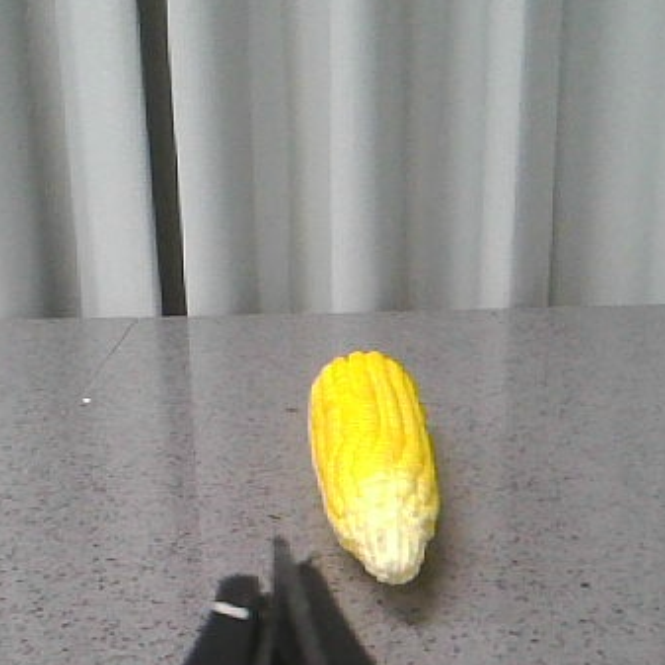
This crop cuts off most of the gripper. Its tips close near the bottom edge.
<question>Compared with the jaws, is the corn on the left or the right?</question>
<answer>Right</answer>
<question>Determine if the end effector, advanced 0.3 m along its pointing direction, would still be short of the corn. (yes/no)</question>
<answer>No</answer>
